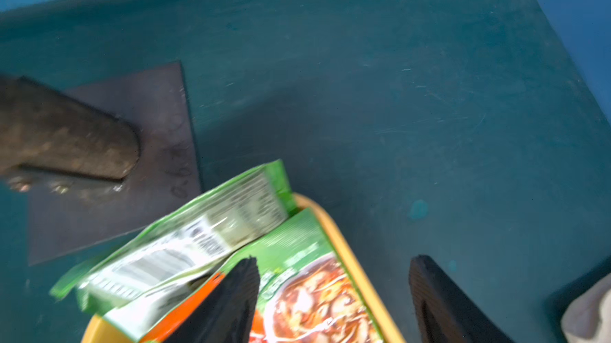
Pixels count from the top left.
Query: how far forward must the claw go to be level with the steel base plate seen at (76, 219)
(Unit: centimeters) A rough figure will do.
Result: The steel base plate seen at (76, 219) is 9 cm ahead.
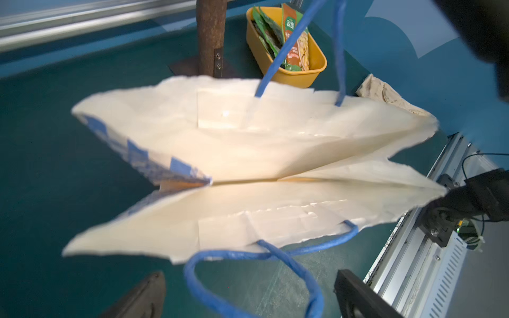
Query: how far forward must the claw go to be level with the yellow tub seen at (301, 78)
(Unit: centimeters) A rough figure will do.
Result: The yellow tub seen at (301, 78) is 40 cm ahead.
